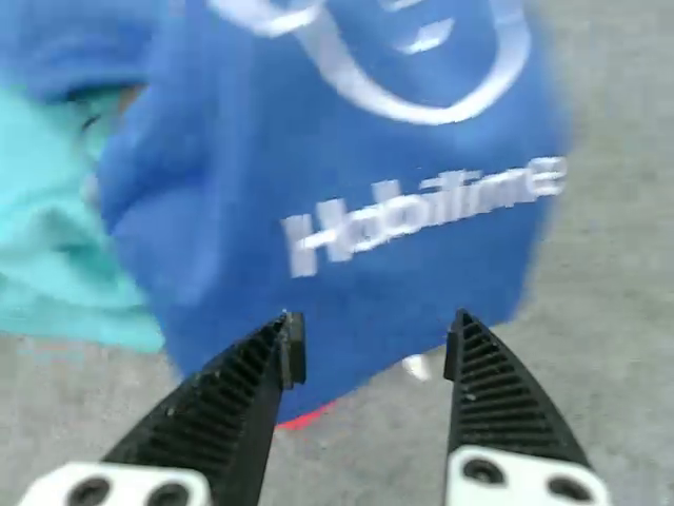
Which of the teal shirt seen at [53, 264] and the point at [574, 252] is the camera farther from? The point at [574, 252].
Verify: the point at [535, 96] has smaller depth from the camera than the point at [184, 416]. No.
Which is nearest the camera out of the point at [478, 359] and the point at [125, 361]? The point at [478, 359].
